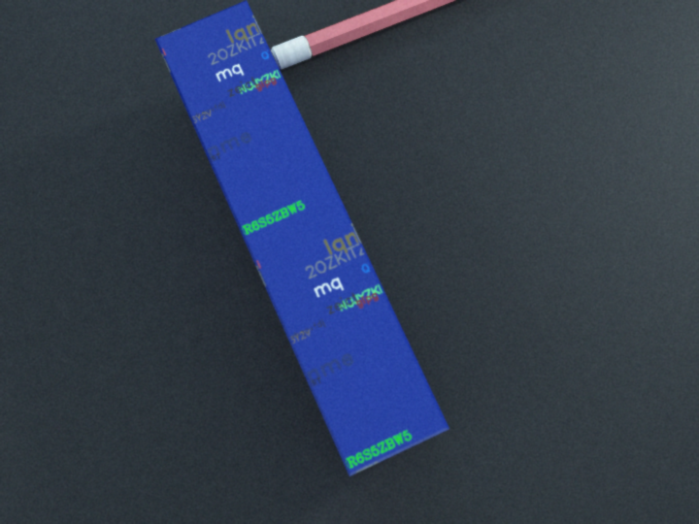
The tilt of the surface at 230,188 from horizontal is 1 degree.
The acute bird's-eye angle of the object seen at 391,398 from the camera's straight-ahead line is 22 degrees.
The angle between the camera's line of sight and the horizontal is 79 degrees.
